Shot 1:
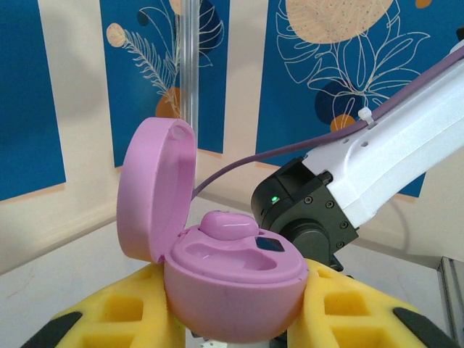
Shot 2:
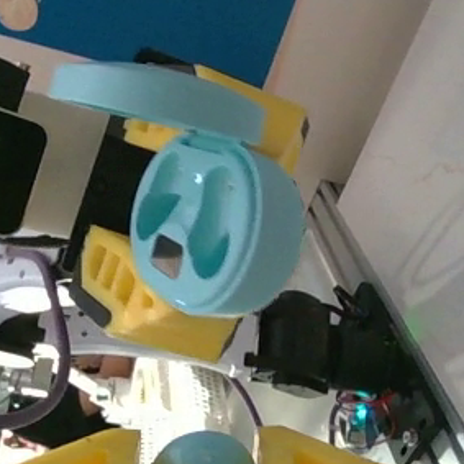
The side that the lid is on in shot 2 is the left.
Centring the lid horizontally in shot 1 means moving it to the right.
